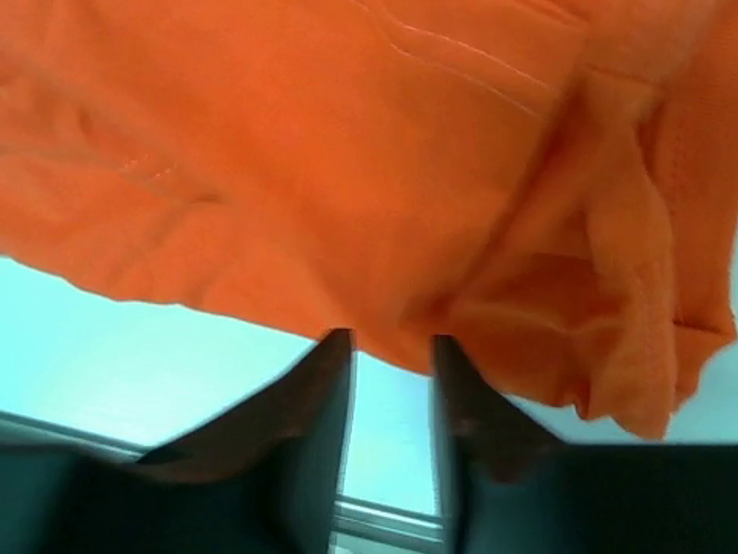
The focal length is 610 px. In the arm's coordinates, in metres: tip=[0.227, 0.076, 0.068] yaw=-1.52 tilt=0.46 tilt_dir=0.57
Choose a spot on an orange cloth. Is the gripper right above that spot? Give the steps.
Orange cloth: pixel (396, 121)
Where the gripper would land: (432, 265)
Gap right in the picture ~ -0.014 m
Gap up in the picture ~ 0.043 m
Picture right, in the arm's axes = (cos(yaw), sin(yaw)) = (cos(-1.52), sin(-1.52)) = (0.051, -0.999)
Picture up, in the arm's axes = (-sin(yaw), cos(yaw)) = (0.999, 0.051)
Move = gap right * picture right + gap up * picture up = -0.014 * (0.051, -0.999) + 0.043 * (0.999, 0.051) = (0.042, 0.016) m
New position = tip + move = (0.227, 0.076) + (0.042, 0.016) = (0.269, 0.092) m
Distance to move = sqrt(0.042**2 + 0.016**2) = 0.045 m
Lined up (within 0.02 m)? 0.045 >= 0.02, so no
